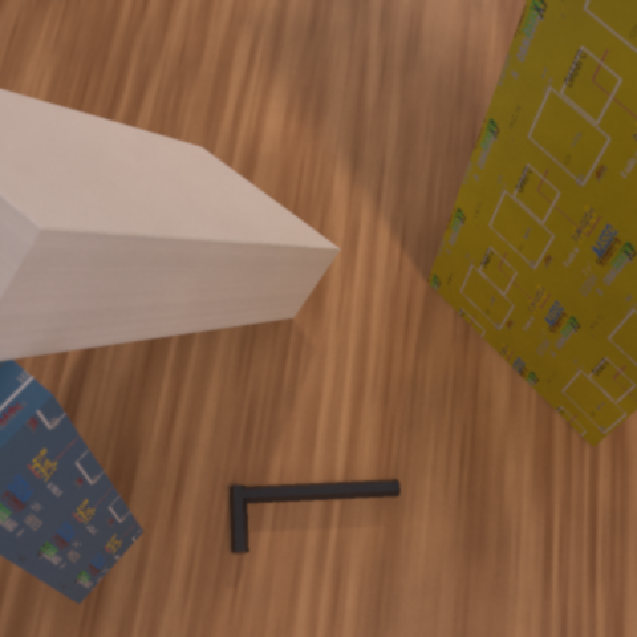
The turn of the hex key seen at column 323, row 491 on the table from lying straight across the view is 4°.
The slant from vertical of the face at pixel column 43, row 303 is 0°.
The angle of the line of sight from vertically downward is 23°.
